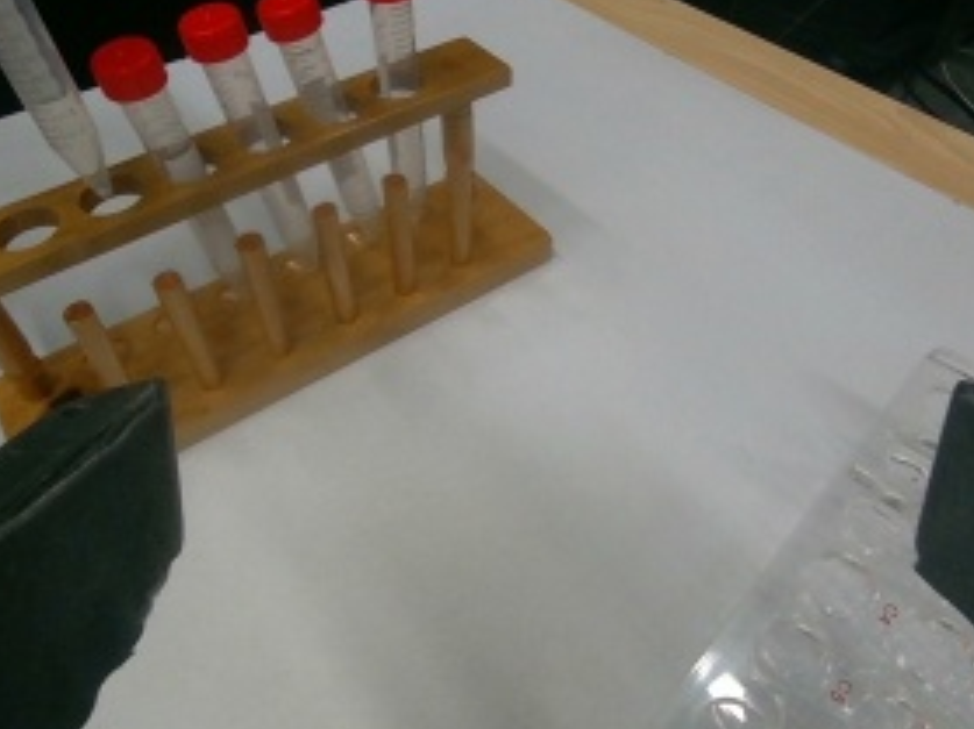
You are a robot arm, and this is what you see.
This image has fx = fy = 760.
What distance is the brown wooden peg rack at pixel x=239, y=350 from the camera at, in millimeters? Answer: 311
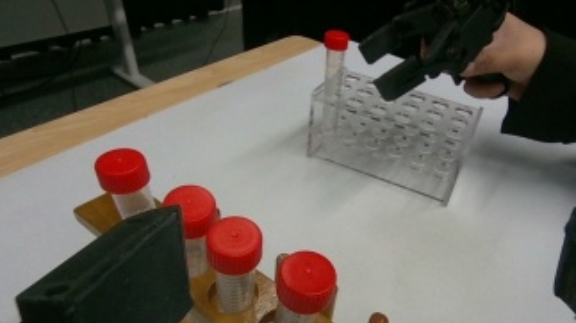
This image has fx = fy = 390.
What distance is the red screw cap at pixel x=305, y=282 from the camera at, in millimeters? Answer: 133
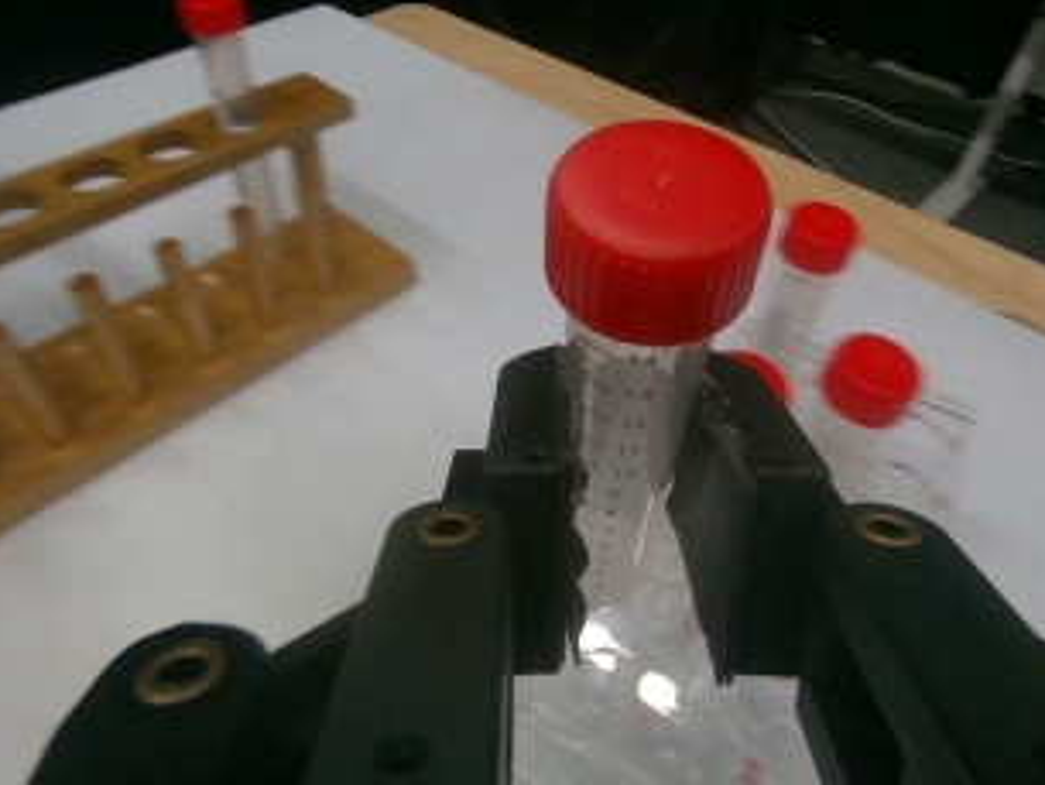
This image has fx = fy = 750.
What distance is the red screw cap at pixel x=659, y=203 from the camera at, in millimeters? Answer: 54
